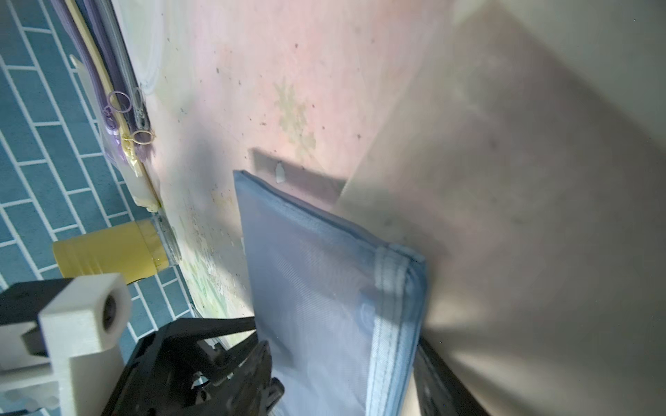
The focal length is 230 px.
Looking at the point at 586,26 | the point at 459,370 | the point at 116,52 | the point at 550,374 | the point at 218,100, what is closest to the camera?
the point at 586,26

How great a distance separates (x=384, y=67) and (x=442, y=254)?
58 millimetres

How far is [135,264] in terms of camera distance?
0.433 meters

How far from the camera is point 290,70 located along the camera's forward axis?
0.099 metres

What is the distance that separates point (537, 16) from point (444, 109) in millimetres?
23

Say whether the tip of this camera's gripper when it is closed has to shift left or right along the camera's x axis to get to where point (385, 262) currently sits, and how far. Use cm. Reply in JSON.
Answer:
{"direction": "right", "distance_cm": 1.8}

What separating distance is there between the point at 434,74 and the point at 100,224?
0.703m

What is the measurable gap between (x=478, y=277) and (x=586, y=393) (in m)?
0.035

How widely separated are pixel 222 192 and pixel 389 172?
0.542ft

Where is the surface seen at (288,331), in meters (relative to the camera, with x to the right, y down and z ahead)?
(-0.030, 0.069, 0.148)

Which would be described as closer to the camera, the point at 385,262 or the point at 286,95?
the point at 385,262

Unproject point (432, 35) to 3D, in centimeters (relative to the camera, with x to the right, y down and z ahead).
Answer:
(2.5, -4.3, 6.1)

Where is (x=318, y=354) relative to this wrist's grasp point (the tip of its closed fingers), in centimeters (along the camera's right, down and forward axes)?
(-1.0, 2.2, 3.5)

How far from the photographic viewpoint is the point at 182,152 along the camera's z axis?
0.251 m

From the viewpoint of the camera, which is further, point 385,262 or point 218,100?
point 218,100

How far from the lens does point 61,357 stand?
0.113m

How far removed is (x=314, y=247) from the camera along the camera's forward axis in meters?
0.108

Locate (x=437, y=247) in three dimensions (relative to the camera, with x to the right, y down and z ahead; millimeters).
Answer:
(34, 10, 77)

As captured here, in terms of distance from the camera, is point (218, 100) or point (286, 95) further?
point (218, 100)

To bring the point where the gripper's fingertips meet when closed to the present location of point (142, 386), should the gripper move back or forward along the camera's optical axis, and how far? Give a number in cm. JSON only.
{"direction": "forward", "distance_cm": 3.6}

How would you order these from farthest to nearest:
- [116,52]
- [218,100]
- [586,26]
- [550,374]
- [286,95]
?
1. [116,52]
2. [218,100]
3. [286,95]
4. [550,374]
5. [586,26]

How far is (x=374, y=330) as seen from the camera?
95 millimetres

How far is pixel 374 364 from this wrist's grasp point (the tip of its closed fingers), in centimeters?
1.9

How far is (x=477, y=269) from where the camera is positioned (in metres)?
0.070

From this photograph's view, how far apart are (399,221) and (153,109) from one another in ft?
1.100

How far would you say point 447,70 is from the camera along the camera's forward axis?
61 mm

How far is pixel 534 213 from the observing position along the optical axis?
57mm
